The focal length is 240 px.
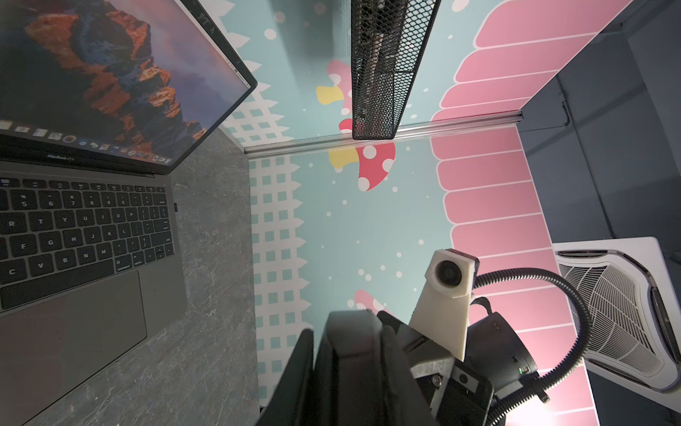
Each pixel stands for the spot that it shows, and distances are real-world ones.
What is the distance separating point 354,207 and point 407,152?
261mm

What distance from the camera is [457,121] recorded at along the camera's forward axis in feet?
2.695

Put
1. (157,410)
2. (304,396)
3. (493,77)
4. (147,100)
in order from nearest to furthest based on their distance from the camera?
(304,396) < (147,100) < (157,410) < (493,77)

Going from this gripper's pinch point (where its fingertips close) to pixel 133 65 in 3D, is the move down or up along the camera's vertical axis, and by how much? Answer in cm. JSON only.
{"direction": "up", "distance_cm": 17.6}

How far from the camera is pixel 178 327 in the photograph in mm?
384

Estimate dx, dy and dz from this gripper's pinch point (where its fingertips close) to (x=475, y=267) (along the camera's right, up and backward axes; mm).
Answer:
(119, -1, -121)

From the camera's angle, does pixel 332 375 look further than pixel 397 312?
No

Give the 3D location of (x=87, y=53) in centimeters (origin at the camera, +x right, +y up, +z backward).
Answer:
(-20.8, 11.6, -19.3)

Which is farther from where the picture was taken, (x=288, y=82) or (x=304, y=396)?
(x=288, y=82)

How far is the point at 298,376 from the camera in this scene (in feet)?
0.207

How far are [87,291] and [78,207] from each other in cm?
8.6

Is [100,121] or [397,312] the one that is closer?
[100,121]

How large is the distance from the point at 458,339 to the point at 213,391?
488mm

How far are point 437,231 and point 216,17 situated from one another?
28.99 inches

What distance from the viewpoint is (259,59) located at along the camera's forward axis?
1.596 feet

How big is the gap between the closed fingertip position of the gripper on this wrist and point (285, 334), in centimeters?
71.9

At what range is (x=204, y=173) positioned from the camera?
20.24 inches

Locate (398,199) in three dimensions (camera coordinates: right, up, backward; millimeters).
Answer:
(183, 23, -796)

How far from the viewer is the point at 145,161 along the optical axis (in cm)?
33.1

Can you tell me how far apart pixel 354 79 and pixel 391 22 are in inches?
3.62

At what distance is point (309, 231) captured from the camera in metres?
0.782

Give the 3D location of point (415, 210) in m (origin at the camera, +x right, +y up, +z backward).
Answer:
(0.237, -0.011, -0.787)

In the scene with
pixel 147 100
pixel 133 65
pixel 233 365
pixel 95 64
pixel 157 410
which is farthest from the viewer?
pixel 233 365

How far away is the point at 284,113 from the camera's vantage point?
26.23 inches

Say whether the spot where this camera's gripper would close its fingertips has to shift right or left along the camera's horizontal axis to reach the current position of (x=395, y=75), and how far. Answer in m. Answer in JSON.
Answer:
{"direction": "right", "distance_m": 0.069}

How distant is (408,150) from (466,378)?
72.9 cm

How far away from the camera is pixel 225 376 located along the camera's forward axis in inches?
19.61
